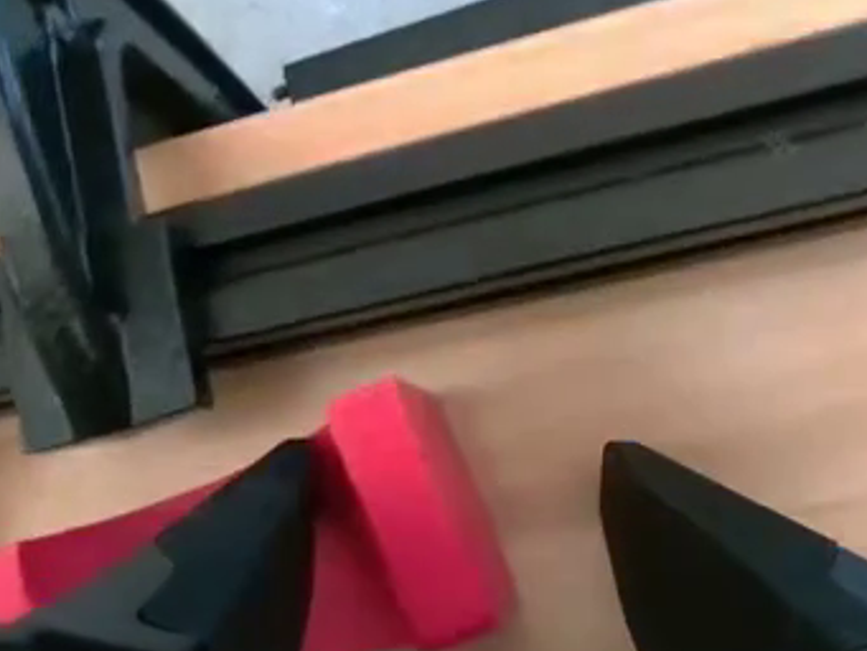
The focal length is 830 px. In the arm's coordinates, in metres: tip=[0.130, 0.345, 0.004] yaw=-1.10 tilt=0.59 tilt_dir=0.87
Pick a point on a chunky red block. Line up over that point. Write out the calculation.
Chunky red block: pixel (408, 514)
Going straight down, the gripper lands at: (439, 485)
Error right in the image ~ 0.001 m
Error up in the image ~ -0.003 m
Image right, in the arm's axes = (cos(yaw), sin(yaw)) = (cos(-1.10), sin(-1.10)) = (0.454, -0.891)
Image up, in the arm's axes = (-sin(yaw), cos(yaw)) = (0.891, 0.454)
Move = error right * image right + error up * image up = 0.001 * (0.454, -0.891) + (-0.003) * (0.891, 0.454) = (-0.002, -0.002) m
Goal = tip + move = (0.130, 0.345) + (-0.002, -0.002) = (0.128, 0.343) m
Length of the move = sqrt((-0.002)**2 + (-0.002)**2) = 0.003 m
Lined up to begin with (within 0.02 m)? 0.003 < 0.02, so yes
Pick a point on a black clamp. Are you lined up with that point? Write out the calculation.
Black clamp: pixel (54, 209)
Going straight down, the gripper lands at: (439, 485)
Error right in the image ~ -0.041 m
Error up in the image ~ 0.032 m
Image right, in the arm's axes = (cos(yaw), sin(yaw)) = (cos(-1.10), sin(-1.10)) = (0.454, -0.891)
Image up, in the arm's axes = (-sin(yaw), cos(yaw)) = (0.891, 0.454)
Move = error right * image right + error up * image up = -0.041 * (0.454, -0.891) + 0.032 * (0.891, 0.454) = (0.010, 0.051) m
Goal = tip + move = (0.130, 0.345) + (0.010, 0.051) = (0.140, 0.396) m
Length of the move = sqrt(0.010**2 + 0.051**2) = 0.052 m
Lined up (within 0.02 m)? 0.052 >= 0.02, so no
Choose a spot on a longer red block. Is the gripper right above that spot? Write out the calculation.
Longer red block: pixel (64, 558)
Going straight down, the gripper lands at: (439, 485)
Error right in the image ~ -0.046 m
Error up in the image ~ -0.009 m
Image right, in the arm's axes = (cos(yaw), sin(yaw)) = (cos(-1.10), sin(-1.10)) = (0.454, -0.891)
Image up, in the arm's axes = (-sin(yaw), cos(yaw)) = (0.891, 0.454)
Move = error right * image right + error up * image up = -0.046 * (0.454, -0.891) + (-0.009) * (0.891, 0.454) = (-0.029, 0.037) m
Goal = tip + move = (0.130, 0.345) + (-0.029, 0.037) = (0.101, 0.382) m
Length of the move = sqrt((-0.029)**2 + 0.037**2) = 0.047 m
Lined up (within 0.02 m)? 0.047 >= 0.02, so no
